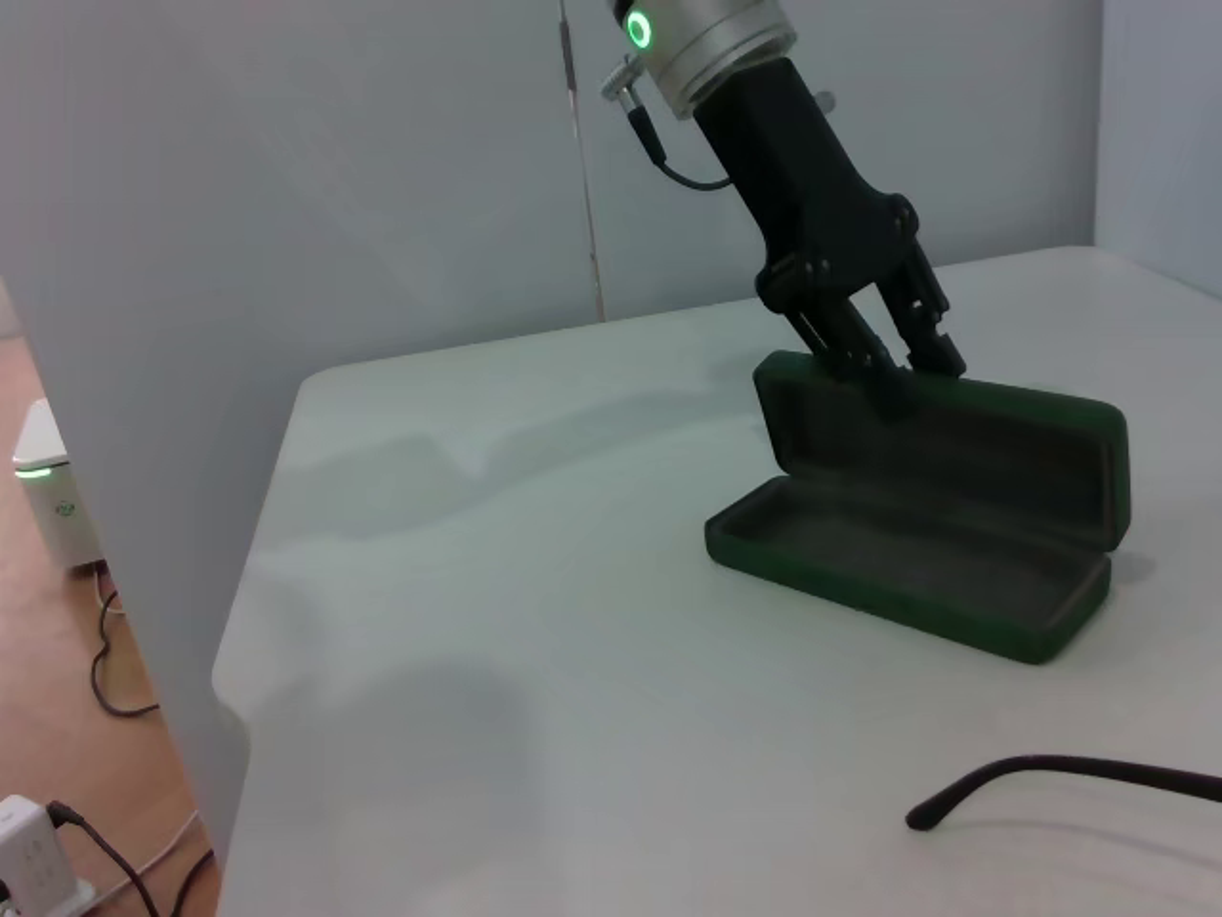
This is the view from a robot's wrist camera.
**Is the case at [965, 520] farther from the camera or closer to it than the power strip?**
Closer.

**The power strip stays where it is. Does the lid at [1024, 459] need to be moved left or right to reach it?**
Left.

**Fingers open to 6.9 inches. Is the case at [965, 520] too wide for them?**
Nope.

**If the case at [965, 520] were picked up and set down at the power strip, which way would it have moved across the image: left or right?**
Left.

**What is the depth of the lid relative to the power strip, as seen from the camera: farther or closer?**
Closer.

